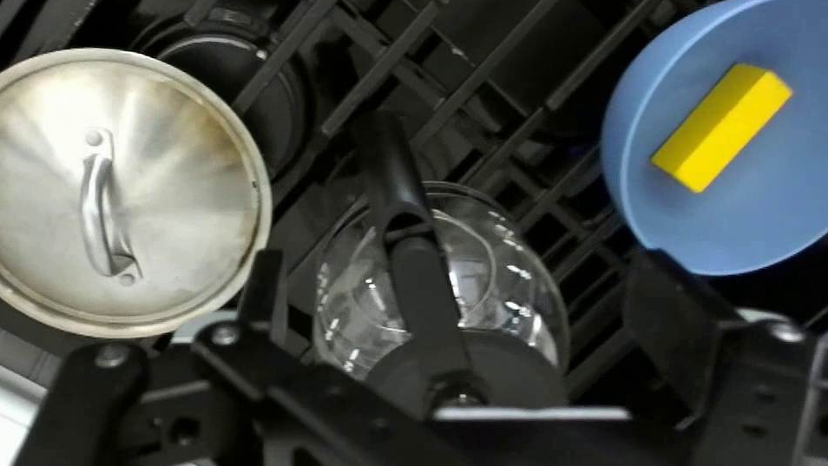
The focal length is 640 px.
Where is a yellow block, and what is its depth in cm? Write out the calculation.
Pixel: (722, 127)
Opposite edges: (699, 105), (745, 147)
Span in the image = sqrt((745 - 699)**2 + (147 - 105)**2) = 62 px
True span ~ 3.8 cm
Depth = focal length * true span / span in the image = 640 * 3.8 / 62 = 39.2 cm
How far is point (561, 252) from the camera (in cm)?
47.0
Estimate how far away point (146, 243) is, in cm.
39.5
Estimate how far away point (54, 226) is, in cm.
38.4
